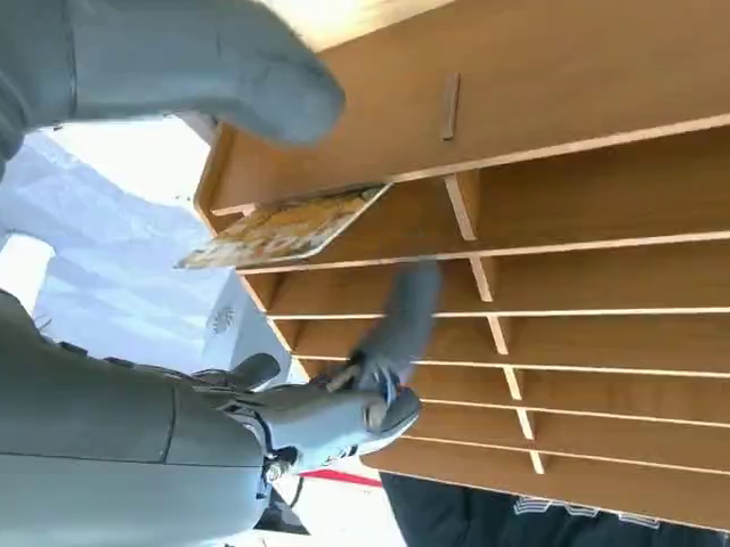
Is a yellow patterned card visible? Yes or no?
Yes.
